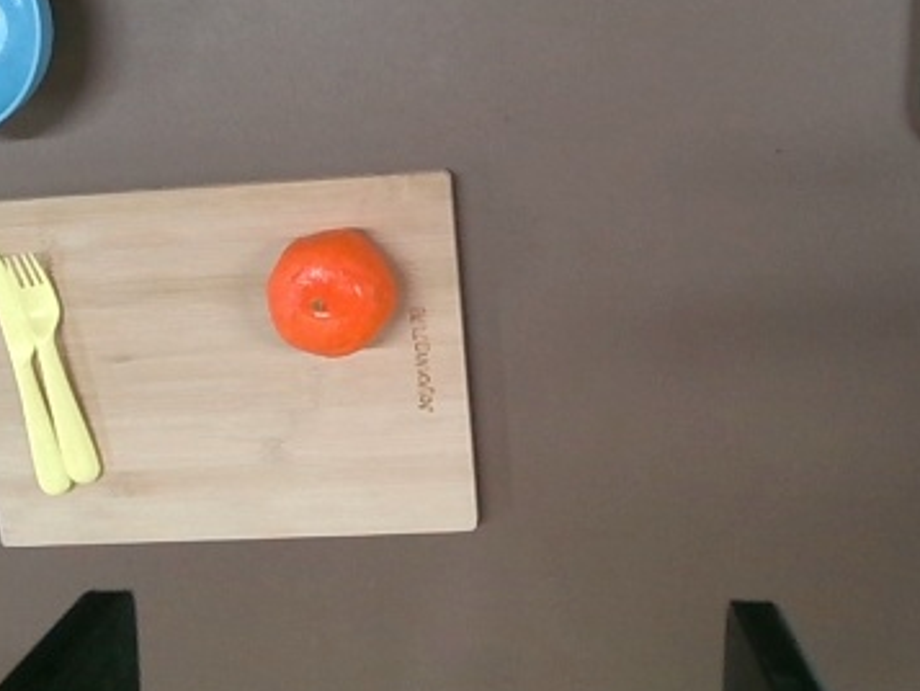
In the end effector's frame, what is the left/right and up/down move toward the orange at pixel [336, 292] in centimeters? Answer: You'd go 8.2 cm to the left and 1.8 cm up.
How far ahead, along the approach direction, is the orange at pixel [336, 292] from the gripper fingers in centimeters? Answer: About 41.5 cm, forward only.
